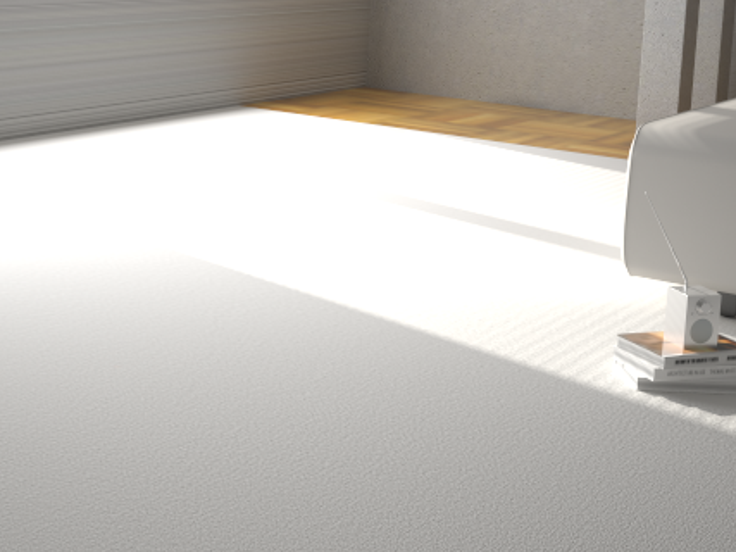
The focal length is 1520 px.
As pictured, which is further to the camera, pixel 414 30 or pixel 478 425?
pixel 414 30

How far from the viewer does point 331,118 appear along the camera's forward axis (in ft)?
26.0

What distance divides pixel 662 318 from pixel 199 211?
69.4 inches

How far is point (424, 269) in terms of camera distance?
4751mm

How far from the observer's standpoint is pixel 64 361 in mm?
3602

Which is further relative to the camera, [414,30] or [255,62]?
[414,30]

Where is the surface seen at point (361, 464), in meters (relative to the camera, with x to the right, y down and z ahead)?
(-0.02, 0.37, 3.10)

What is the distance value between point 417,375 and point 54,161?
292cm

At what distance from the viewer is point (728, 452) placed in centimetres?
334

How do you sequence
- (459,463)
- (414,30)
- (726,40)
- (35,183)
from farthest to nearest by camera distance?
(414,30)
(726,40)
(35,183)
(459,463)

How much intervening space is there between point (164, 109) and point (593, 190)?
7.79ft

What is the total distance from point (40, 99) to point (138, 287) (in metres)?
2.71

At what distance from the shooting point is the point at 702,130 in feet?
14.4

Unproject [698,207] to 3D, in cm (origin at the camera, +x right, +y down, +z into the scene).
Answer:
(91, -19, 433)

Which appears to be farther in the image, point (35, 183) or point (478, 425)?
point (35, 183)

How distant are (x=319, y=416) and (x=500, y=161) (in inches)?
145

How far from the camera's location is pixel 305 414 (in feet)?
11.0

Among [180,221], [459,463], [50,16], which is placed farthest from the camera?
[50,16]

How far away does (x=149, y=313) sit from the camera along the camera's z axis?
4059 mm

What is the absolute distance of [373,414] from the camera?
3401 mm

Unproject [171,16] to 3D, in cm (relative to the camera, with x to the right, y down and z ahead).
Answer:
(-98, -129, 750)

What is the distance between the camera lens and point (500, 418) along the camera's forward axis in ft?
11.3

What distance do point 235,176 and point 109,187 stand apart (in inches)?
23.2
